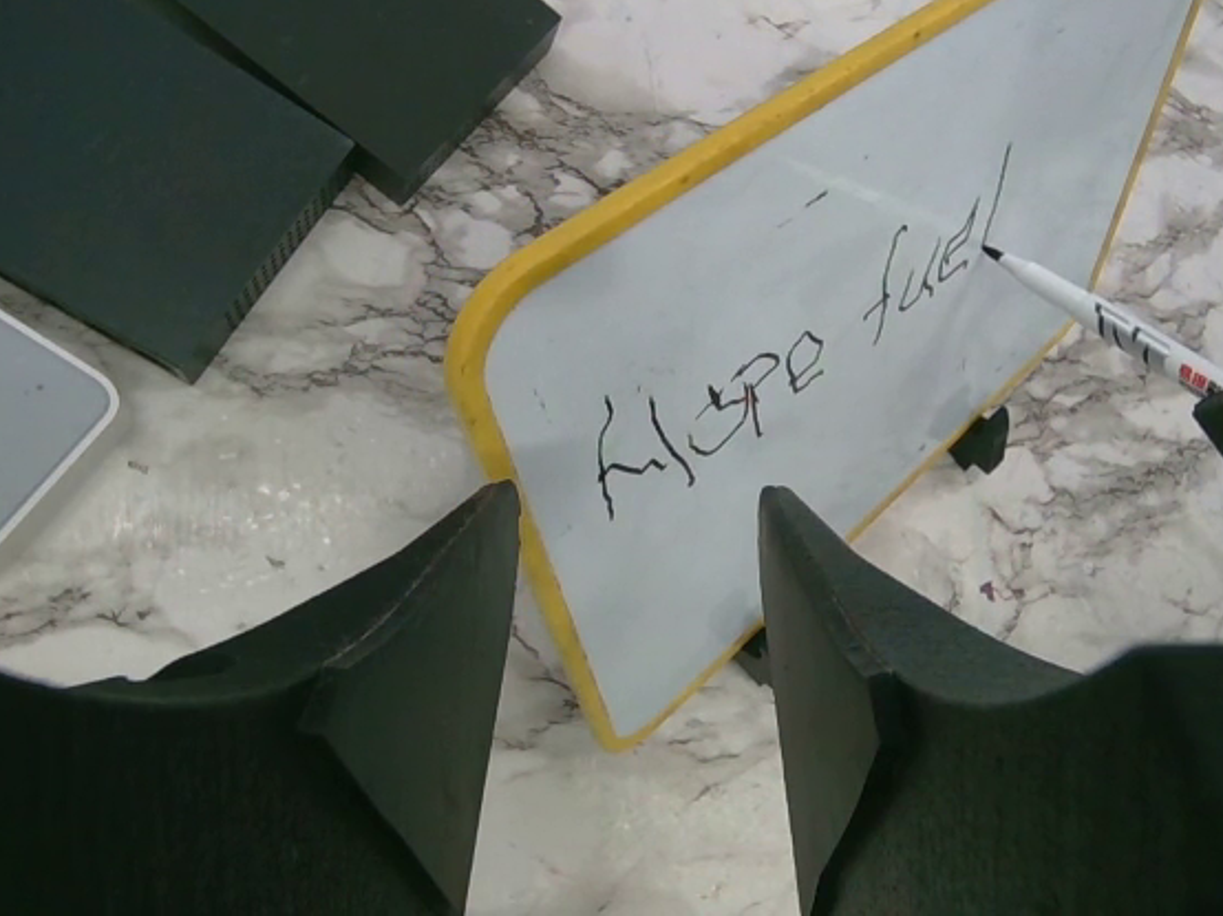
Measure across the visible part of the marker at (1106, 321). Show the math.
Real span ≈ 8.0 cm
Edges: (982, 247), (1219, 388)
Span in pixels = √((1219 − 982)² + (388 − 247)²) = 276 px
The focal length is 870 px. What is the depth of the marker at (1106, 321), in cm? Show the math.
Distance from the camera = focal length × real span / span in pixels = 870 × 8.0 / 276 = 25.2 cm
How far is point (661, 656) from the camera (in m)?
0.273
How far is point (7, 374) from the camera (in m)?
0.254
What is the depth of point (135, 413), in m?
0.283
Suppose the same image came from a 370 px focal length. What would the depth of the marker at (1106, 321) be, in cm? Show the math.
Distance from the camera = focal length × real span / span in pixels = 370 × 8.0 / 276 = 10.7 cm
